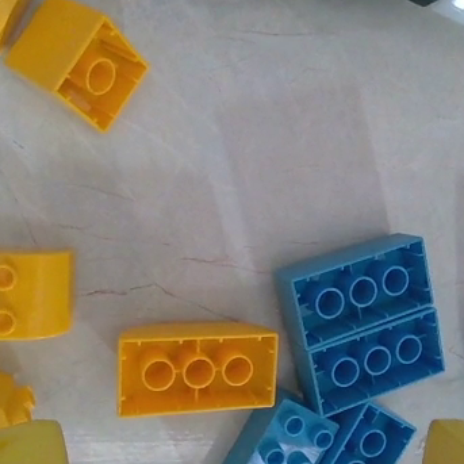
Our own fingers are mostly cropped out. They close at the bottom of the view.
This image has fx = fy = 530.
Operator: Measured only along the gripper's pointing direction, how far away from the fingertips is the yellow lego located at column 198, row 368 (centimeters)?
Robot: 10.4
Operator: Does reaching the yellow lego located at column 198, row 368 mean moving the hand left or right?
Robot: left
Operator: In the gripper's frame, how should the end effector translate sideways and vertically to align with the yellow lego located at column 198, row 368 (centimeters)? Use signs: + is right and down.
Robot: (-1.8, 6.6)
